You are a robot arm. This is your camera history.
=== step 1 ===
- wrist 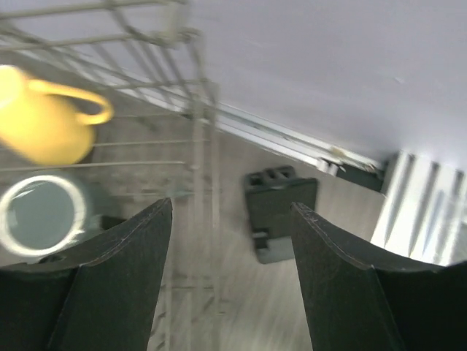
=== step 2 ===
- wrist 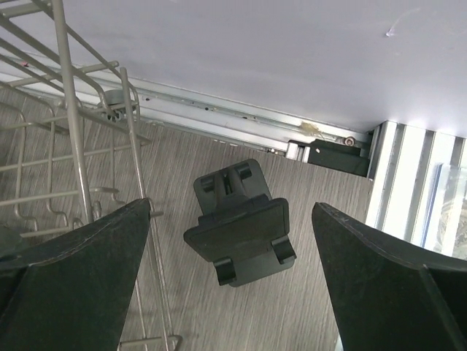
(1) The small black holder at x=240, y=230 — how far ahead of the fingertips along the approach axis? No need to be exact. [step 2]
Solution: 1 cm
